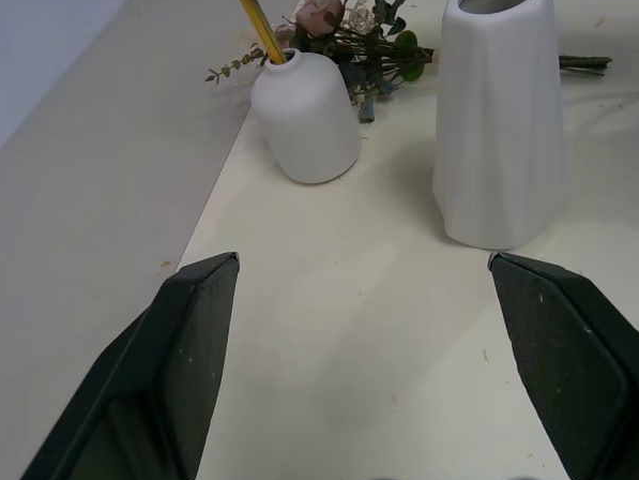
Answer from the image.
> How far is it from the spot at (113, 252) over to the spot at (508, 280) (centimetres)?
That's roughly 39.2 centimetres.
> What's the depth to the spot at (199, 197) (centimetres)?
Roughly 41.2 centimetres.
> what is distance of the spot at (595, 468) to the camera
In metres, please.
It's about 0.067 metres away.
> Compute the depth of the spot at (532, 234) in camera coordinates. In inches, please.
10.7 inches or so.
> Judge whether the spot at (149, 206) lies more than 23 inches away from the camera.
No.
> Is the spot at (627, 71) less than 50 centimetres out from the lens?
Yes.
